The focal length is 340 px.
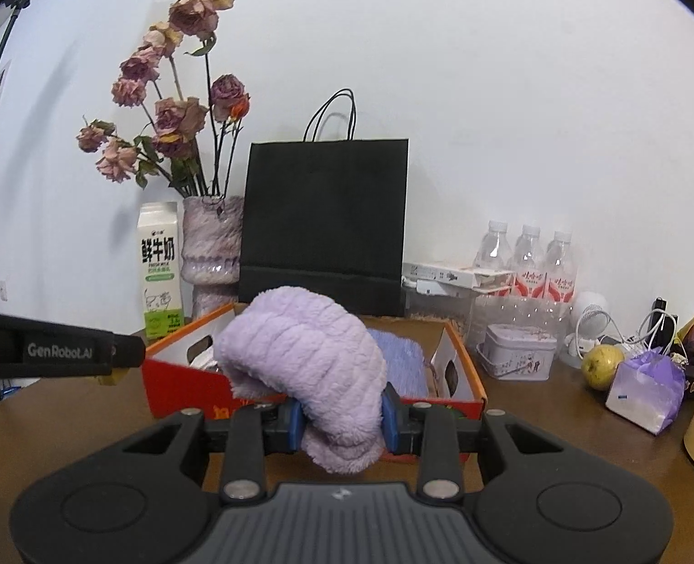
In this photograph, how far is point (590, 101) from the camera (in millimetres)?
455

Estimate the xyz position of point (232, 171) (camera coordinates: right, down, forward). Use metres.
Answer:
(-0.224, -0.221, 0.617)

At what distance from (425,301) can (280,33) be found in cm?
60.1

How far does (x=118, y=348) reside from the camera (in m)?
0.117

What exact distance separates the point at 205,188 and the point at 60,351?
0.507 metres

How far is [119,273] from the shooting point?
714 millimetres

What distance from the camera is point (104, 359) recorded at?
0.335 ft

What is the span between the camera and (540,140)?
0.497 metres

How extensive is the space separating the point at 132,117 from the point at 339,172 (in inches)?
23.60

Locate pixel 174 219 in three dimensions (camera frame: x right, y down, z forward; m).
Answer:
(-0.290, -0.111, 0.513)

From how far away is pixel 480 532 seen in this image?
0.041 m

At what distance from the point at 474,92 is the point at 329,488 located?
63.5 centimetres

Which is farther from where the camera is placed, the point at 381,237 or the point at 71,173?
the point at 71,173

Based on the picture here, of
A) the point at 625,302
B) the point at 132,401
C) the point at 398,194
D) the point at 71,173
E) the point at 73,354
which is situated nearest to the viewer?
the point at 73,354

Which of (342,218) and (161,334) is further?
(161,334)

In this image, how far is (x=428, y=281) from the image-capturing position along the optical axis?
0.466 m

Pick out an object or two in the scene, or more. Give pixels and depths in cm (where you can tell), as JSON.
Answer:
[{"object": "tin", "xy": [520, 353], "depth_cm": 42.8}, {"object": "fluffy purple towel", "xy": [306, 350], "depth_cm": 11.6}, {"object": "purple bag", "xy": [643, 391]}, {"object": "pear", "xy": [602, 366], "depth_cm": 36.8}]

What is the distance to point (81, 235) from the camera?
2.392 feet
